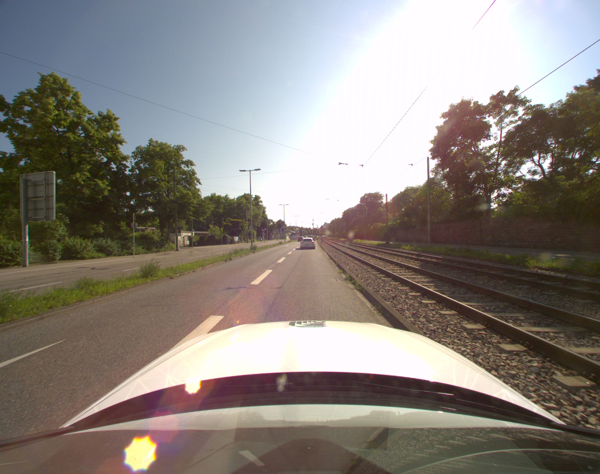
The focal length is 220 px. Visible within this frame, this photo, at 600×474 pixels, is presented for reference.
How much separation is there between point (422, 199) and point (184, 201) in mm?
30178

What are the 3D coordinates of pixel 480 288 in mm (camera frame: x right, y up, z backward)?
(4447, -1328, -5669)

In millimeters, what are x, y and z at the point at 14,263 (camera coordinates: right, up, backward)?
(-17564, -1685, -13614)

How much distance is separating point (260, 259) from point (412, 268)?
376 inches

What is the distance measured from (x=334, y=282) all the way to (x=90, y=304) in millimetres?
6377

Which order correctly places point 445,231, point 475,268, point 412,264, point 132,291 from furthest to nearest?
1. point 445,231
2. point 412,264
3. point 475,268
4. point 132,291

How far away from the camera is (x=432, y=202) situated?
2757cm

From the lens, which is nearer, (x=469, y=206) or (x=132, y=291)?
(x=132, y=291)

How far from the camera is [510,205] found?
18717 millimetres

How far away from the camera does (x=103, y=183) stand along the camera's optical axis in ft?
71.5

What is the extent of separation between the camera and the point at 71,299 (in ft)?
16.9

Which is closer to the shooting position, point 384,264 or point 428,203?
point 384,264

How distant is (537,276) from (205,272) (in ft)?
40.0

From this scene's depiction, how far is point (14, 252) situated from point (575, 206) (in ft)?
107

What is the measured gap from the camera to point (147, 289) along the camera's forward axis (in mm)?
6687

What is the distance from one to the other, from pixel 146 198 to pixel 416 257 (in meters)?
33.2

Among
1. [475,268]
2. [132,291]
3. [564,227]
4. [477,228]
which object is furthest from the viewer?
[477,228]

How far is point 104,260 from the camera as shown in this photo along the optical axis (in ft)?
58.2

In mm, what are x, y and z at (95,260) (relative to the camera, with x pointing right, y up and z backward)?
(-16962, -1950, -18201)

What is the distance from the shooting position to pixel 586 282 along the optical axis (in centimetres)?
596

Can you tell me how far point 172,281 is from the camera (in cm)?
792

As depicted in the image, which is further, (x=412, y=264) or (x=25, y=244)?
(x=25, y=244)

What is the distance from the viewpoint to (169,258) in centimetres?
2039
